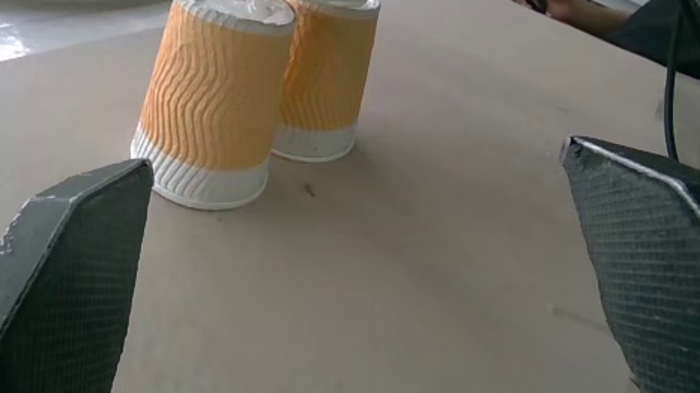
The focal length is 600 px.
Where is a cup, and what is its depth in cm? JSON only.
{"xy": [211, 108], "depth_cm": 24.7}
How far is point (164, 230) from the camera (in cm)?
23.7
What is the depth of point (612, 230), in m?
0.085
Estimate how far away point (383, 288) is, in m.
0.244
